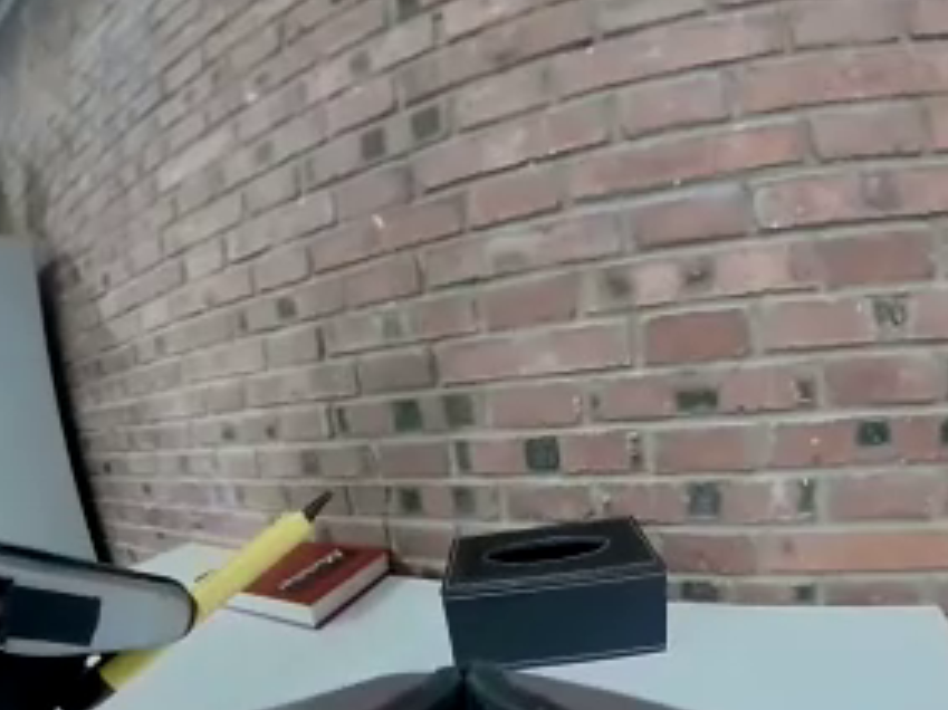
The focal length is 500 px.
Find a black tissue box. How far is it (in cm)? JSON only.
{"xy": [557, 591], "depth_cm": 42.2}
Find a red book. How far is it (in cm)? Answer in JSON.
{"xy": [306, 584], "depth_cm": 61.2}
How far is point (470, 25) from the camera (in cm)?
49.7
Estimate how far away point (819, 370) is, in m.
0.43
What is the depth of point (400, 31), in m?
0.53
